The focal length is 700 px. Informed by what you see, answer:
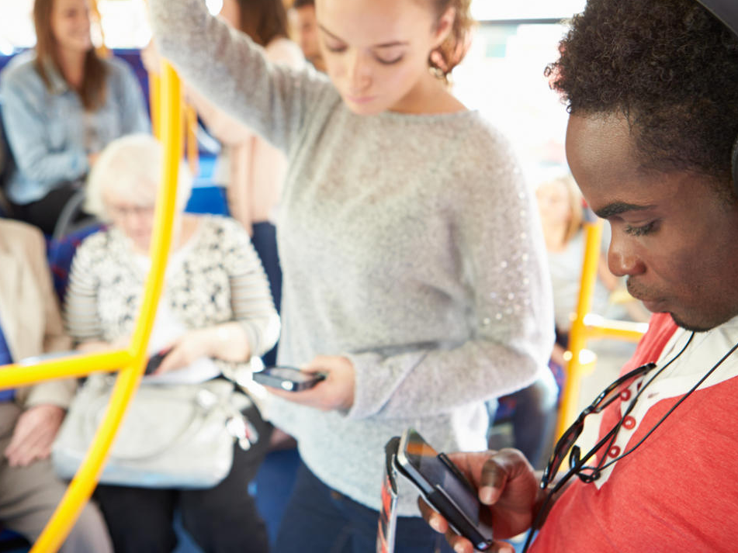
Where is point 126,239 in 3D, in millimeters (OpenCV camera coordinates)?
(-737, -113, 2120)

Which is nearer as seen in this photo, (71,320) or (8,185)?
(71,320)

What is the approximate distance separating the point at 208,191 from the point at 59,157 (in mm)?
773

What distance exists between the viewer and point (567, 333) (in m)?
2.66

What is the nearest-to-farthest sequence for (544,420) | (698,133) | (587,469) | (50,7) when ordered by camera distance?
1. (698,133)
2. (587,469)
3. (544,420)
4. (50,7)

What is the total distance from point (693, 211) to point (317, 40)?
10.6ft

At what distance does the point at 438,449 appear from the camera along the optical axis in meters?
1.12

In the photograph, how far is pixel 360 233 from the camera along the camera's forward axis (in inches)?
40.3

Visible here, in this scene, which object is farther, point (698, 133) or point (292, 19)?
point (292, 19)

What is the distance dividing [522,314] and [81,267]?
5.00 feet

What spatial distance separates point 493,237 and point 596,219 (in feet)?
4.31

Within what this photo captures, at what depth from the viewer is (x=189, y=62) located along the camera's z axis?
1.07 metres

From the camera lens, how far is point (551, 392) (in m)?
2.35

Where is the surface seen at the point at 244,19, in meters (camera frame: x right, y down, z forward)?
(-0.45, -0.94, 2.56)

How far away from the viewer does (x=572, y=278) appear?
275 centimetres

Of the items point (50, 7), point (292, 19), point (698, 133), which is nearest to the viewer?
point (698, 133)

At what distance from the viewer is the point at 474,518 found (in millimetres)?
838

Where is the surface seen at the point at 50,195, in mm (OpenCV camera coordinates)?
(-1301, -332, 2853)

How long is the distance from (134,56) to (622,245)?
13.9ft

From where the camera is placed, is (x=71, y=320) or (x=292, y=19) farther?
(x=292, y=19)

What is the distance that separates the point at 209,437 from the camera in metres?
1.82

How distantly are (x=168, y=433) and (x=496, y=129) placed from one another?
1218 millimetres

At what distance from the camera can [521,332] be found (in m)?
1.02
